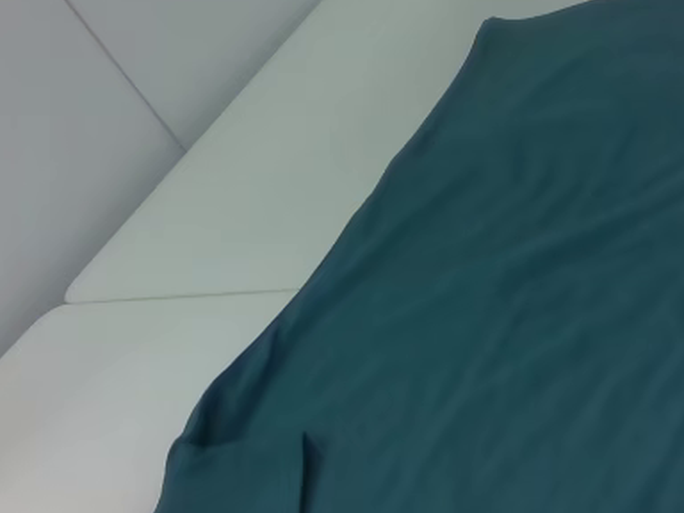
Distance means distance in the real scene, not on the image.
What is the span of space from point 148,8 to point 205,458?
23.36 inches

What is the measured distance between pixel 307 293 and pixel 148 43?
0.469m

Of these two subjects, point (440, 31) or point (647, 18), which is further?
point (440, 31)

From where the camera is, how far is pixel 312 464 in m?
0.534

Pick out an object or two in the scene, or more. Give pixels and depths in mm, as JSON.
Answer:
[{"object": "shirt", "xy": [627, 310], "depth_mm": 485}, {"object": "wall", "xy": [6, 41], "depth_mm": 944}]

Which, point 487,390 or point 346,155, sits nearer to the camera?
point 487,390

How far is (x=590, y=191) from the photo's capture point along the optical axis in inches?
22.63

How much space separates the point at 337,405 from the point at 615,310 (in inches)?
6.00

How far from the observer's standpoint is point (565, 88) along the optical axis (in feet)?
2.228

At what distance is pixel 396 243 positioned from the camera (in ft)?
2.151

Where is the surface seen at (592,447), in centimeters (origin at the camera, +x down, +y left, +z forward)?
(7.5, -9.9, 43.5)

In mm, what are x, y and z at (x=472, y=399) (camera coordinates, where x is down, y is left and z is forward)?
(66, -60, 501)

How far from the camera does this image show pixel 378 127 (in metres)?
0.809

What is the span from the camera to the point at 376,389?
0.551 metres

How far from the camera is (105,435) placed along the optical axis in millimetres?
693

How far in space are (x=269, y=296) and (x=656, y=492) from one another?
35.1 cm

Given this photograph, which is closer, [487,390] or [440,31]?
[487,390]

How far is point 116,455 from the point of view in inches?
26.22
